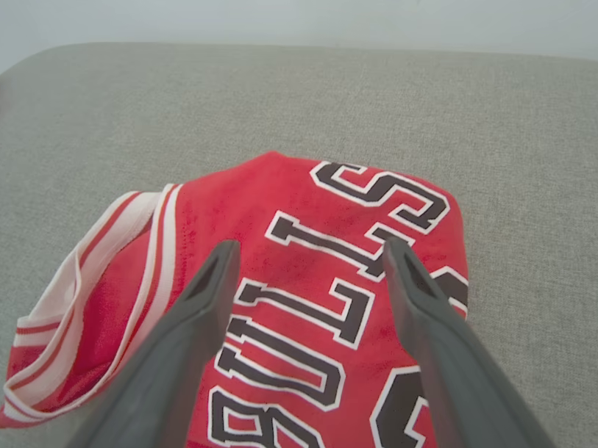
Let me know how far beyond the surface at column 339, row 131 the surface at column 513, row 34 sits along the viewing direction. Answer: 0.152 m
Let me know how far beyond the surface at column 577, row 176 the surface at column 523, row 101 sits along the viewing direction. Answer: 0.057 m
Let me know how far beyond the surface at column 33, row 181 the surface at column 339, row 27 sits along the viewing direction. Answer: 0.197 m
From where this photo was taken, how far away is the surface at column 57, row 120? Answer: 0.396 m
